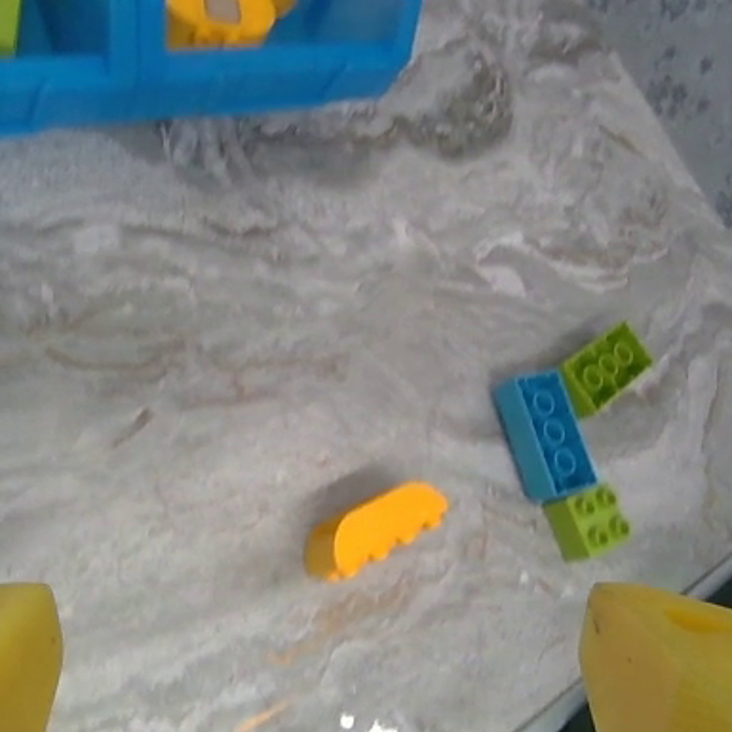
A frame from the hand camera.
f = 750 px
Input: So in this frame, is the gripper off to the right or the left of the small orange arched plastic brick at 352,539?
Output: left
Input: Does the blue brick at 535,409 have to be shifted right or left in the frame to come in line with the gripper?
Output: left
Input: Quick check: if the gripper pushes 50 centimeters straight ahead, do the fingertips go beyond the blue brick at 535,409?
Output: Yep
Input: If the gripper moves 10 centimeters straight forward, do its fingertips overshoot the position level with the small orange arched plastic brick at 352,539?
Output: Nope
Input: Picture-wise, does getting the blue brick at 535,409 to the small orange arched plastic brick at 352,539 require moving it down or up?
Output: down
